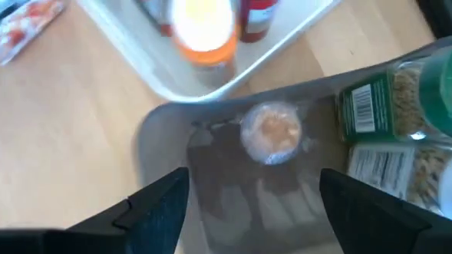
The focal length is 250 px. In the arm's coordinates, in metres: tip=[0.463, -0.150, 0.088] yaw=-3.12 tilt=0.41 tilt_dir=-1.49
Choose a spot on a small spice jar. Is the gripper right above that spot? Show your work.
Small spice jar: at (414, 103)
Going straight down, the gripper lands at: (249, 165)
Offset right in the image ≈ 0.074 m
Offset up in the image ≈ 0.034 m
Image right, in the arm's axes = (cos(yaw), sin(yaw)) = (cos(-3.12), sin(-3.12)) = (-1.000, -0.022)
Image up, in the arm's axes = (-sin(yaw), cos(yaw)) = (0.022, -1.000)
Move = offset right * image right + offset up * image up = 0.074 * (-1.000, -0.022) + 0.034 * (0.022, -1.000) = (-0.073, -0.036) m
Target = tip + move = (0.463, -0.150) + (-0.073, -0.036) = (0.390, -0.186) m
Length of the move = sqrt((-0.073)^2 + (-0.036)^2) = 0.081 m
Lined up (within 0.02 m)? 0.081 >= 0.02, so no
